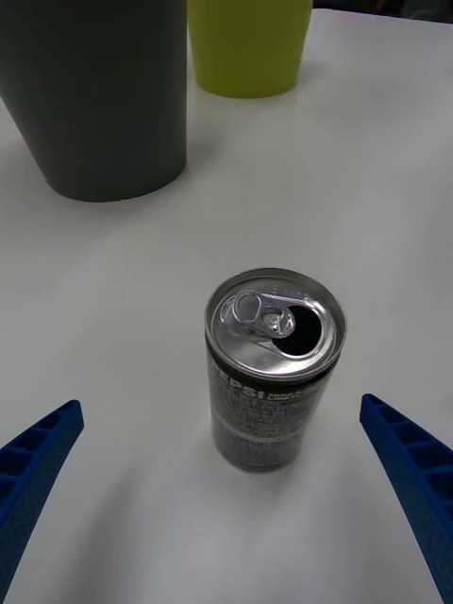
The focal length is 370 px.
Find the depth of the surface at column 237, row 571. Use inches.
6.7 in

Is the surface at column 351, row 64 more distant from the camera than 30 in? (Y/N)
N

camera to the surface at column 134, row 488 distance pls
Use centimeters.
19.4 cm

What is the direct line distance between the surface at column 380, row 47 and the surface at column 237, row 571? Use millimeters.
820 mm

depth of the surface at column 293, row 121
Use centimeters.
47.5 cm

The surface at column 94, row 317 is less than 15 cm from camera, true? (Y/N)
N

